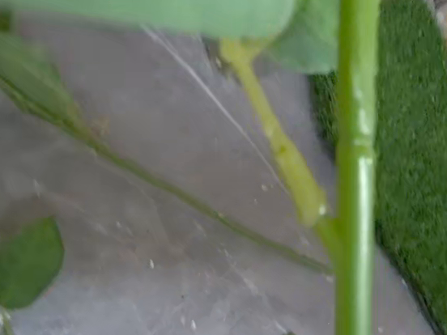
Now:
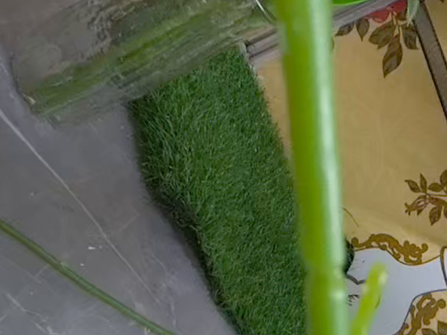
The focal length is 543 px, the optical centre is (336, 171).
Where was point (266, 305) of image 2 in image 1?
[431, 251]
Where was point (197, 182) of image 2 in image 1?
hidden
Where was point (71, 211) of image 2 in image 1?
[248, 156]
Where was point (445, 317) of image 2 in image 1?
out of view
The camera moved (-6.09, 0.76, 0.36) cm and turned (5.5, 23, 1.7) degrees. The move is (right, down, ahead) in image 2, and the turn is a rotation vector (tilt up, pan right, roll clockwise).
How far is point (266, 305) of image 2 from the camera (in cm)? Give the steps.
Same point in image 1: (431, 251)
Lens distortion: small, but non-square pixels can throw off triangulation
Depth ~ 61.5 cm
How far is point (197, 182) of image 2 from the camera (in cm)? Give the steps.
Same point in image 1: hidden, so can't triangulate
Depth ~ 52.7 cm
